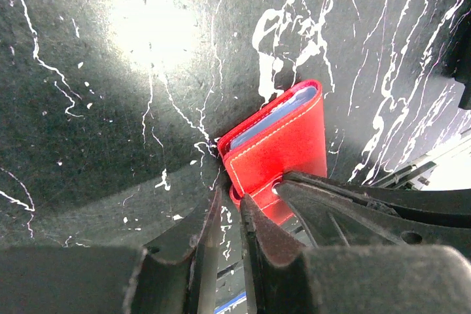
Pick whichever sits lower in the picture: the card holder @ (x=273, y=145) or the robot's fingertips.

the robot's fingertips

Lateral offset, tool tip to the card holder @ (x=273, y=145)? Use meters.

right 0.027 meters

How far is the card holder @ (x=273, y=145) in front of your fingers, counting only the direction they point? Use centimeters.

3.3 centimeters

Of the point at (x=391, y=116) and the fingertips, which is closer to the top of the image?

the point at (x=391, y=116)

